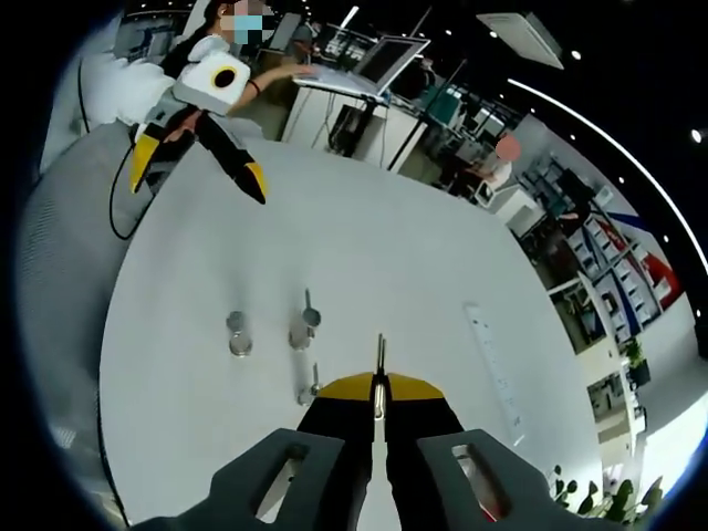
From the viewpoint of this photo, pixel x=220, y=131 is 181 millimeters away.
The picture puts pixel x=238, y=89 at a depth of 162 millimeters.
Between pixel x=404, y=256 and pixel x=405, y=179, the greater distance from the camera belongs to pixel x=405, y=179.
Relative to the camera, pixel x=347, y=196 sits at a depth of 464 millimeters.
